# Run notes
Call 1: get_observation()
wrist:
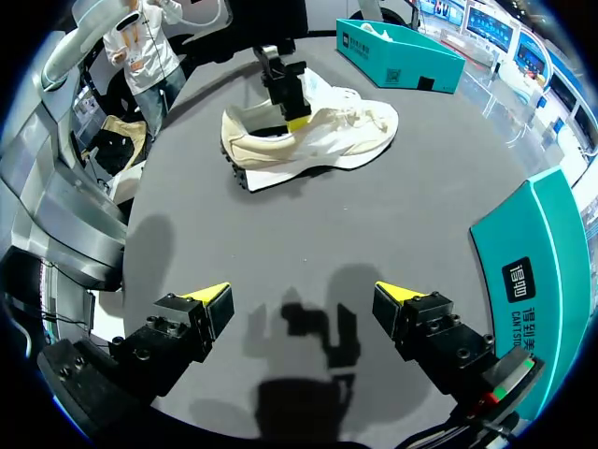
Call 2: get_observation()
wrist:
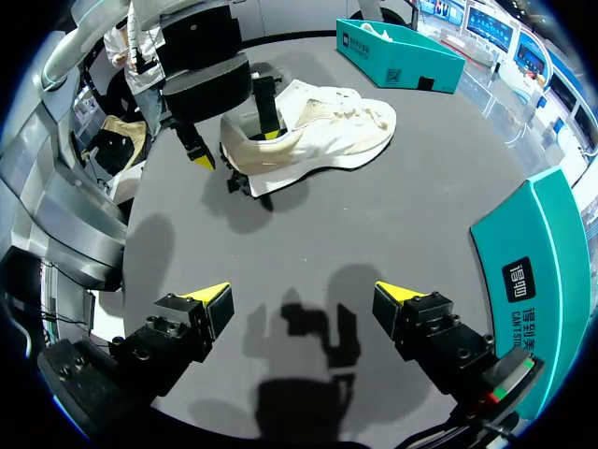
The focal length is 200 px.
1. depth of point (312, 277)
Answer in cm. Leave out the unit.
23.2
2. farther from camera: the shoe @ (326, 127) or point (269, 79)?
shoe @ (326, 127)
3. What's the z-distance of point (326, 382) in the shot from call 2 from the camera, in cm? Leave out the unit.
17.1
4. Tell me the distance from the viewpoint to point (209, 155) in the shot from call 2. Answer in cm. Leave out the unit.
23.1
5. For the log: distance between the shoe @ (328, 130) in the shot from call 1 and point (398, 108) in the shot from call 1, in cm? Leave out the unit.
25.3
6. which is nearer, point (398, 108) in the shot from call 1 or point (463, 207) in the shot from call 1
point (463, 207) in the shot from call 1
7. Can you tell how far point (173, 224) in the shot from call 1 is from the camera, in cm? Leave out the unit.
28.3
